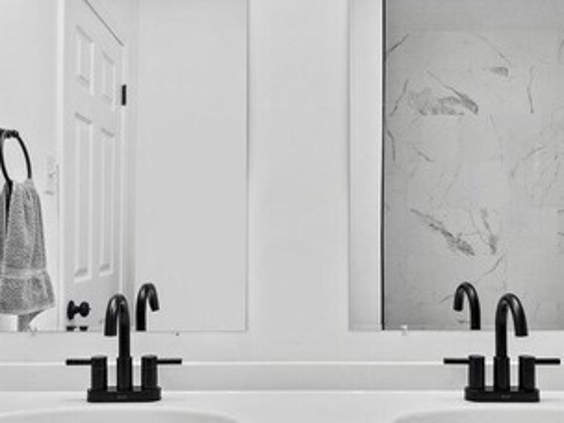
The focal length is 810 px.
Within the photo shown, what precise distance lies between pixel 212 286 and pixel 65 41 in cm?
57

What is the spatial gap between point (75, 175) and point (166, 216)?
20cm

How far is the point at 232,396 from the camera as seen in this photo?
1520 mm

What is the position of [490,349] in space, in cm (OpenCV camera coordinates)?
(42, 28, 159)

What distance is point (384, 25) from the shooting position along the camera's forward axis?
1.62 metres

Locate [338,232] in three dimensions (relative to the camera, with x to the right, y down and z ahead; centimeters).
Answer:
(11, 4, 160)

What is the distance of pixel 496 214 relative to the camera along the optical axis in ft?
5.19

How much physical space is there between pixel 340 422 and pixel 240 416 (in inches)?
6.7

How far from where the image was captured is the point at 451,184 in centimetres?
159

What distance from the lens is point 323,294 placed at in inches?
62.9

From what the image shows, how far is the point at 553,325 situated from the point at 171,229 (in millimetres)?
779

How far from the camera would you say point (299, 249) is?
5.26ft

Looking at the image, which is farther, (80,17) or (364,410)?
(80,17)

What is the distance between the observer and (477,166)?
159 cm

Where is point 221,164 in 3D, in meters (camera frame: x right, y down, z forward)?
(-0.12, -0.09, 1.60)

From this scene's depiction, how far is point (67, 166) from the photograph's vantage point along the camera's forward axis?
1.61m

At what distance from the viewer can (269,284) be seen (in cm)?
160

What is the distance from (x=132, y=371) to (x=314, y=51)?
2.35 ft

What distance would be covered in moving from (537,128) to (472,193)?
0.60ft
